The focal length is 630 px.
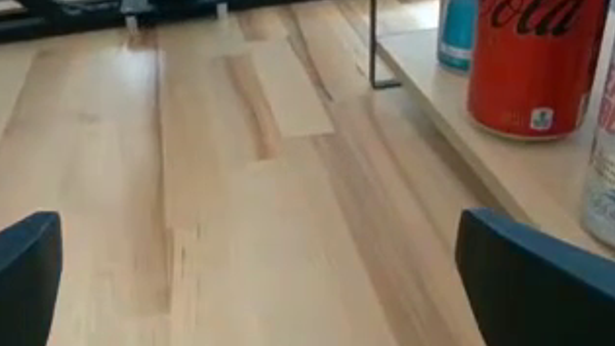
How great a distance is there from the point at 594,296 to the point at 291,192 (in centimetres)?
35.1

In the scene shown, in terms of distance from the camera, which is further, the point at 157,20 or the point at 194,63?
the point at 157,20

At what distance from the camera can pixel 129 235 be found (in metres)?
0.396

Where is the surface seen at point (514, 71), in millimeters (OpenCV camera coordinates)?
(110, -56, 361)

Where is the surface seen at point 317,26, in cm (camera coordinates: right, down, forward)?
(0.8, -15.9, 68.1)

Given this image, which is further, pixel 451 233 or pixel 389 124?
pixel 389 124

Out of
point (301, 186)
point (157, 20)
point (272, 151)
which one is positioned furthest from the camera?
point (157, 20)

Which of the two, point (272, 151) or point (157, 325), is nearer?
point (157, 325)

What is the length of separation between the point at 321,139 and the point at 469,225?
14.88 inches

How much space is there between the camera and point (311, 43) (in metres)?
0.646

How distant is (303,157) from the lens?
46.7 centimetres

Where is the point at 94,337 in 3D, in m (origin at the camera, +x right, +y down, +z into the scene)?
(-0.113, 0.087, 0.328)

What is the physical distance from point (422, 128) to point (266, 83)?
0.153 meters

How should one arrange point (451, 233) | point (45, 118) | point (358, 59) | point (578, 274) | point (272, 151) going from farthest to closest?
point (358, 59) > point (45, 118) > point (272, 151) > point (451, 233) > point (578, 274)

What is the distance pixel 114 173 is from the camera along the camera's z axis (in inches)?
18.00

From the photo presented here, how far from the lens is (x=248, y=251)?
382mm

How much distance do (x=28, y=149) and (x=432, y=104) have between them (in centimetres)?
31.7

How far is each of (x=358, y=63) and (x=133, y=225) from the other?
0.938ft

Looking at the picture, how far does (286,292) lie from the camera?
354mm

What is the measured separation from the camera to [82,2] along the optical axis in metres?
0.749

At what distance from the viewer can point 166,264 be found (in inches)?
14.69

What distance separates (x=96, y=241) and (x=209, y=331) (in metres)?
0.110

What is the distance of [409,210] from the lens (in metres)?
0.413
